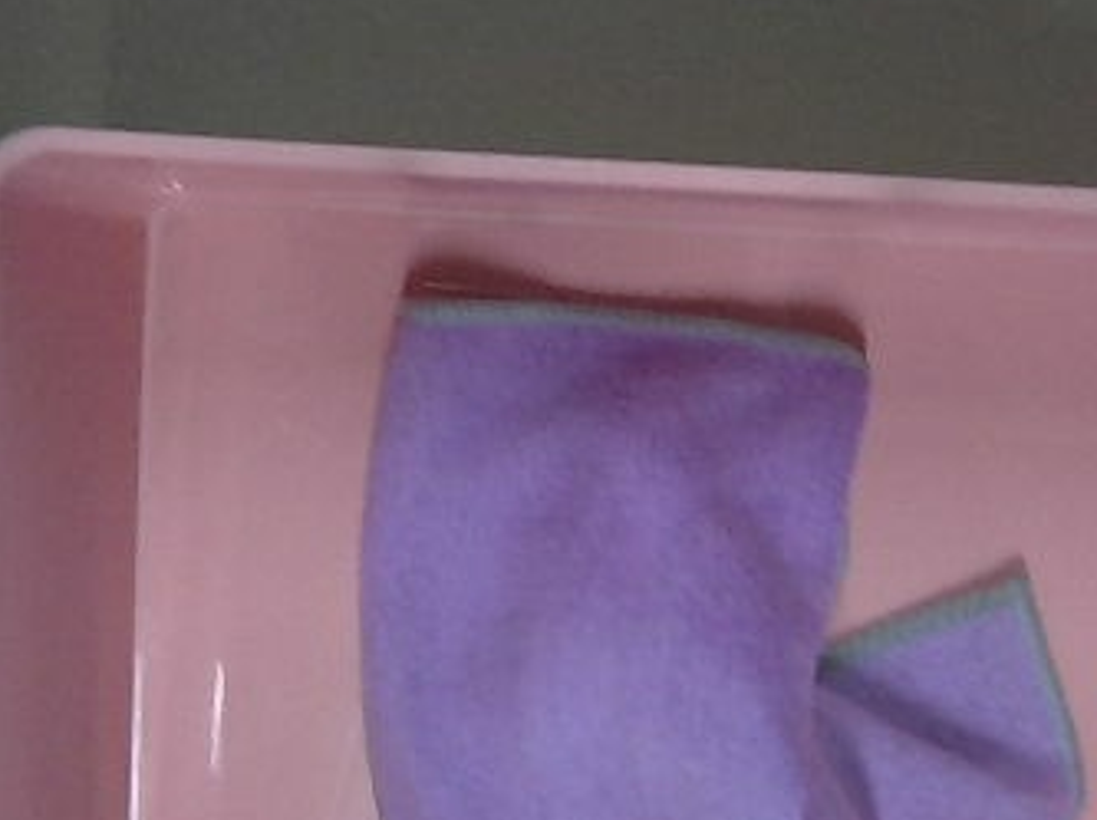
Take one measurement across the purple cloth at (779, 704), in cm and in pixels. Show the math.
Actual size ~ 17.3 cm
Edges: (367, 704), (1062, 704)
Apparent size = 1062 - 367 = 695 px
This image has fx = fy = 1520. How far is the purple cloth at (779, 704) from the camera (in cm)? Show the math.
Depth = focal length * actual size / apparent size = 1520 * 17.3 / 695 = 37.8 cm
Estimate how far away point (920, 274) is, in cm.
37.6
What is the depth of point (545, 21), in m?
0.373
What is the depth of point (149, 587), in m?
0.377
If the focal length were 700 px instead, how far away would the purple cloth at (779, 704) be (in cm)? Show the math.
Depth = focal length * actual size / apparent size = 700 * 17.3 / 695 = 17.4 cm
